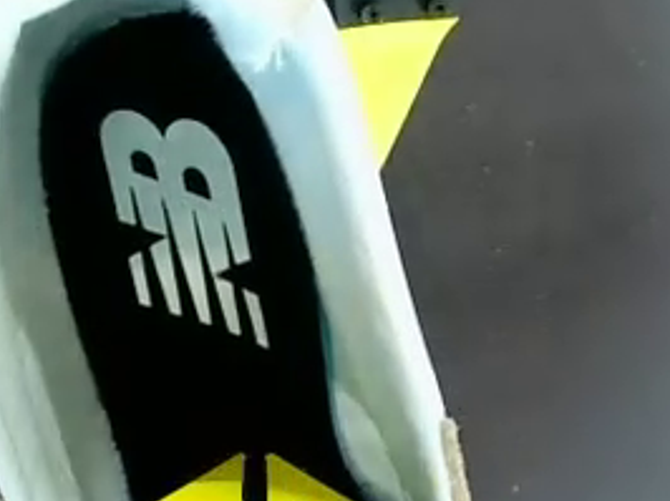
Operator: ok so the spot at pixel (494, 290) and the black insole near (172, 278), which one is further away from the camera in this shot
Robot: The spot at pixel (494, 290).
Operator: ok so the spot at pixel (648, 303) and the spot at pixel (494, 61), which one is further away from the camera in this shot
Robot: The spot at pixel (648, 303).
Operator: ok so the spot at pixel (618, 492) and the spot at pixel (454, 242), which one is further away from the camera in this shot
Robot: The spot at pixel (618, 492).
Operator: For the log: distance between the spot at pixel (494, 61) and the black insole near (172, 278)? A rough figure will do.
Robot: About 12 cm.
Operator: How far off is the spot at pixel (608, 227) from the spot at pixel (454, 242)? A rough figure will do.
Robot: About 6 cm.
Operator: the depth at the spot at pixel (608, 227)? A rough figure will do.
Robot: About 18 cm.
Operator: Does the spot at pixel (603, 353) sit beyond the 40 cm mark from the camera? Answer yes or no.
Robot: No.
